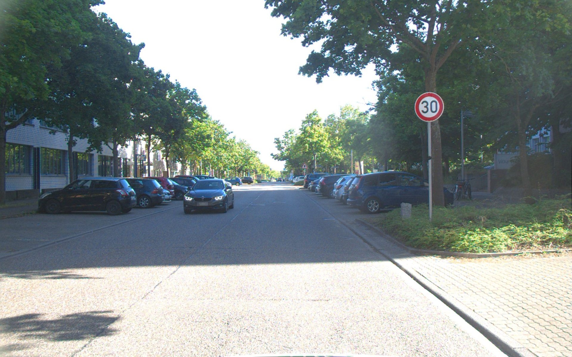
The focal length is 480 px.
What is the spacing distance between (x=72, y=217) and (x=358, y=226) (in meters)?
10.8

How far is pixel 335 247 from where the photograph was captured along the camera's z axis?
34.5ft

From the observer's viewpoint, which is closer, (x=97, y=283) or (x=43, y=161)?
(x=97, y=283)

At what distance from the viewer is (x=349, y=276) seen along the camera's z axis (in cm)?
740

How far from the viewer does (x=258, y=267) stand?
8236 millimetres

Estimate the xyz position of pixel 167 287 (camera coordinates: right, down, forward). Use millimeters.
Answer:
(-1725, 1489, 6725)

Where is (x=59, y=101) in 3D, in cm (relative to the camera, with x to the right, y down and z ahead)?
(-1068, -325, 2220)

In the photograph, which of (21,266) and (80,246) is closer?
(21,266)

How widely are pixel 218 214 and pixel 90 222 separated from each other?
5317mm

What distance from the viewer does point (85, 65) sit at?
22680 mm

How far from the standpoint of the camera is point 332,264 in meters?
8.41

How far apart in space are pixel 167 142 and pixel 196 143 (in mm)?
4434

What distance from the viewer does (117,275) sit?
24.8ft

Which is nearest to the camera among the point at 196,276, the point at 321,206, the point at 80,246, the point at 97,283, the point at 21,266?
the point at 97,283

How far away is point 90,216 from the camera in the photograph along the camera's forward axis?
18738 millimetres

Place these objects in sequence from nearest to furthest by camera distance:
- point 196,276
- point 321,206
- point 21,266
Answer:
point 196,276 < point 21,266 < point 321,206

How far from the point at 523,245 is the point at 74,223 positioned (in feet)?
43.6

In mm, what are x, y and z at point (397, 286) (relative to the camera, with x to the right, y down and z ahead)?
(1529, 1512, 6885)

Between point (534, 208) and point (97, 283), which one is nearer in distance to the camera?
point (97, 283)

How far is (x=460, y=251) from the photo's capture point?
8851 mm

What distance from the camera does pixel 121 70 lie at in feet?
75.5

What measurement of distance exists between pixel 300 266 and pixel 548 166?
22.8 metres

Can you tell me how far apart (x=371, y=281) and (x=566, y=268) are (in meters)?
2.93
